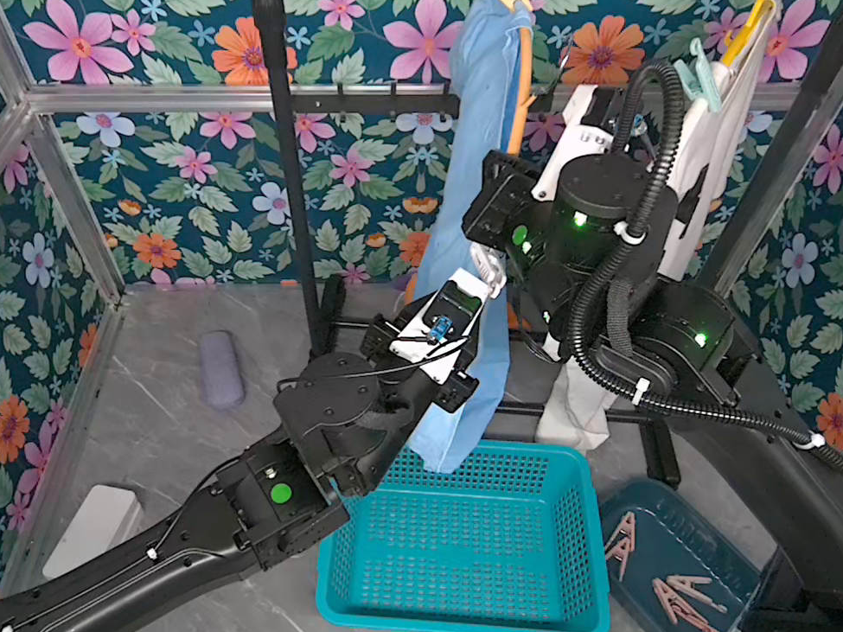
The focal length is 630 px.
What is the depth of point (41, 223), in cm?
103.6
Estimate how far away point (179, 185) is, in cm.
108.0
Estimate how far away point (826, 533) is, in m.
0.410
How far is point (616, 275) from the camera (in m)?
0.391
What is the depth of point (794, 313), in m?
1.054
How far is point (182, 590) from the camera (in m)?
0.432
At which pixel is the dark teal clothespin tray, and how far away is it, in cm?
(668, 558), 89.0 cm
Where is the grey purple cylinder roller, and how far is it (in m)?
(216, 347), 1.106 m
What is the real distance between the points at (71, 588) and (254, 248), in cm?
84.4
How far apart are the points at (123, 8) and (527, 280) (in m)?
0.741
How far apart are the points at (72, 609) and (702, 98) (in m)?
0.649
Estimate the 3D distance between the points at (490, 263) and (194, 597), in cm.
34.5
